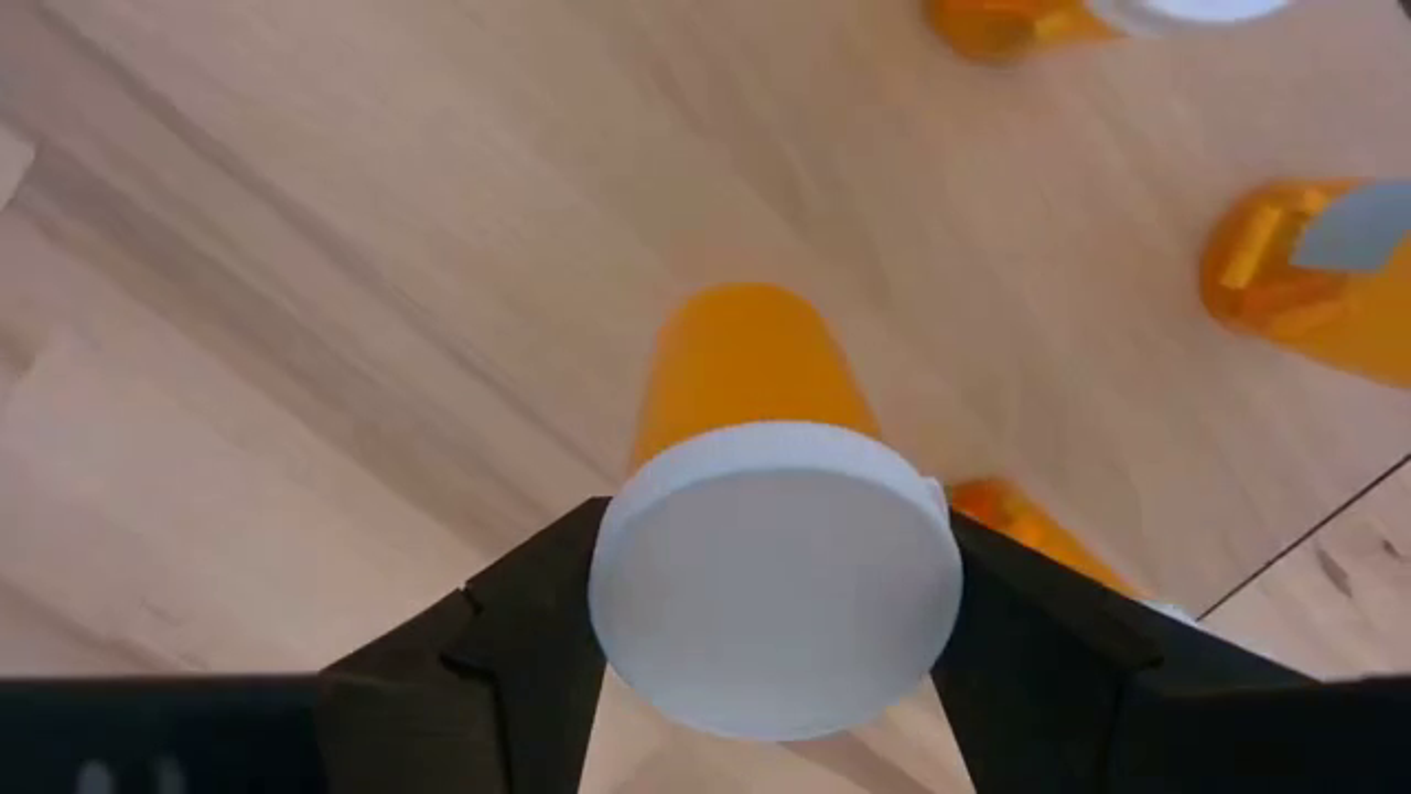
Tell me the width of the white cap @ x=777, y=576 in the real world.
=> The white cap @ x=777, y=576 is roughly 4.3 centimetres across.
